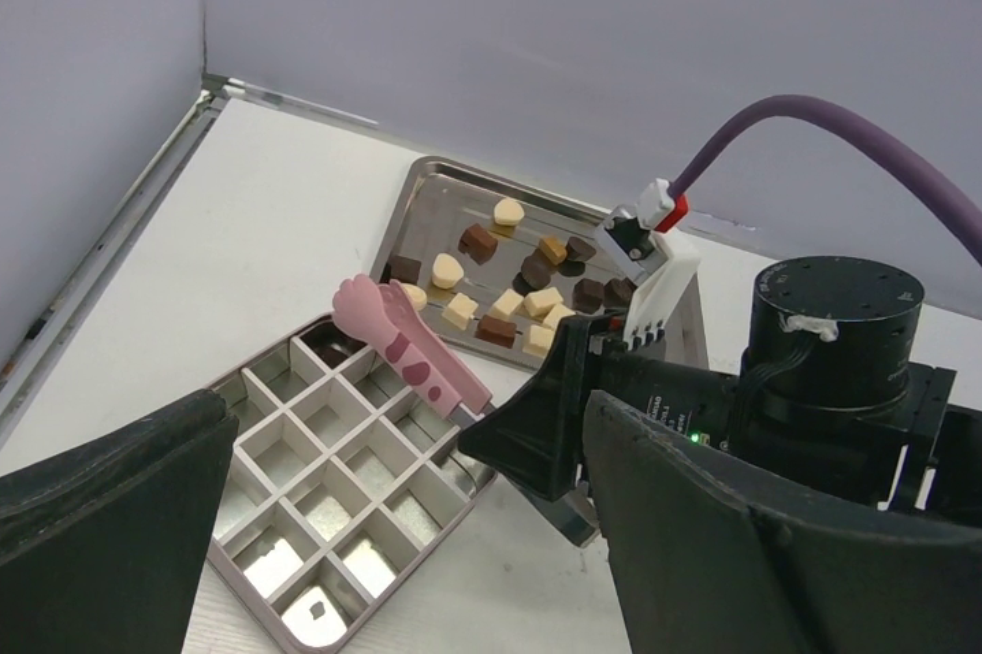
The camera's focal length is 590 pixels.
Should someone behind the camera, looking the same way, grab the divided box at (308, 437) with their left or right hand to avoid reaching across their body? left
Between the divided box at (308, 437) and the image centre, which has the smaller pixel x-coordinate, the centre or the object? the object
